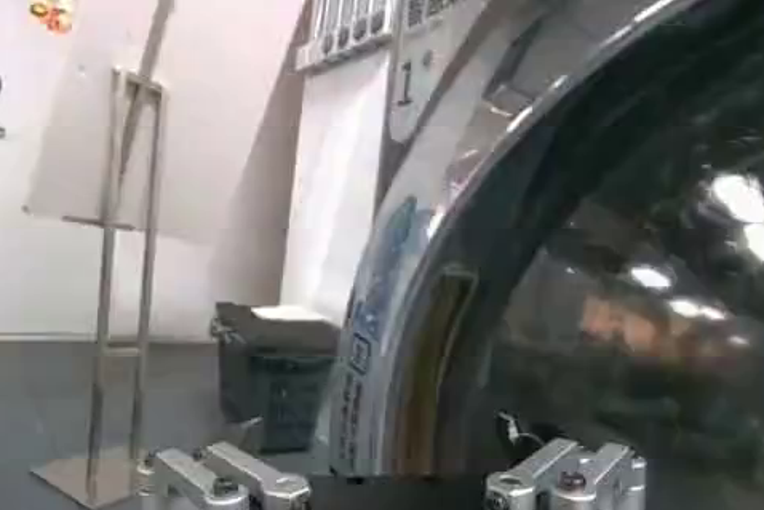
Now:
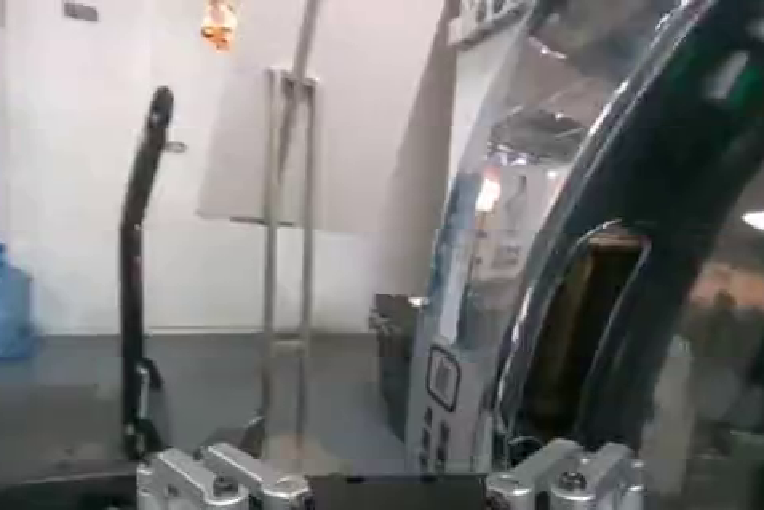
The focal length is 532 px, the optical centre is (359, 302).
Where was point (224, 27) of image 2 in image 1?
[58, 9]
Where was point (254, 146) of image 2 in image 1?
[93, 144]
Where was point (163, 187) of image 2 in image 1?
out of view
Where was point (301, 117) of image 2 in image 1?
[146, 120]
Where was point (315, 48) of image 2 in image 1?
[163, 54]
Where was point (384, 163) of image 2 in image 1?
[230, 174]
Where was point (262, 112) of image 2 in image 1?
[104, 111]
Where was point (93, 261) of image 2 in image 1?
out of view
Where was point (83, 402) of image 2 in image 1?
out of view
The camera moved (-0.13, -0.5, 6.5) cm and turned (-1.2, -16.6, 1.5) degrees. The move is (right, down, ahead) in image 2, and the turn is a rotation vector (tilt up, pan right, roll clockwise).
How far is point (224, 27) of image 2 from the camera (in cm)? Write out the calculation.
Same point in image 1: (58, 9)
Lens distortion: small
Without the rotation = (58, 9) rotated by (1.2, 16.6, -1.5) degrees = (228, 33)
Parallax in y = 33 - 27 = 6 px, too small to triangulate
Depth ≈ 273.0 cm
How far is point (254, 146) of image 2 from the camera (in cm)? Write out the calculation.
Same point in image 1: (93, 144)
Lens distortion: small
Without the rotation = (93, 144) rotated by (1.2, 16.6, -1.5) degrees = (261, 152)
Parallax in x = 261 - 254 = 7 px, too small to triangulate
Depth ≈ 128.6 cm
